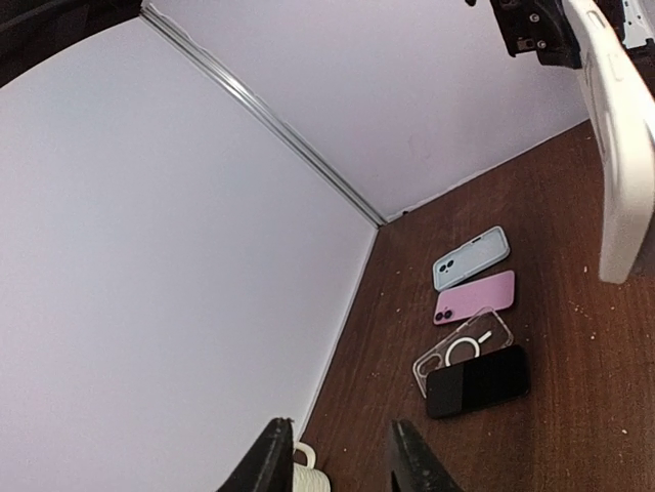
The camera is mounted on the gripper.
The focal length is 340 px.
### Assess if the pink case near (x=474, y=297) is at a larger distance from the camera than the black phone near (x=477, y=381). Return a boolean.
True

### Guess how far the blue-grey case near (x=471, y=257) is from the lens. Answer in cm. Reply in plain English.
The blue-grey case near (x=471, y=257) is at a depth of 58.0 centimeters.

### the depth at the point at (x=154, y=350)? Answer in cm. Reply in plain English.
The distance from the camera to the point at (x=154, y=350) is 52.6 centimeters.

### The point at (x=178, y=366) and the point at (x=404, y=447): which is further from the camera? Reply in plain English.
Ranking the point at (x=178, y=366) and the point at (x=404, y=447) by depth, the farther comes out as the point at (x=178, y=366).

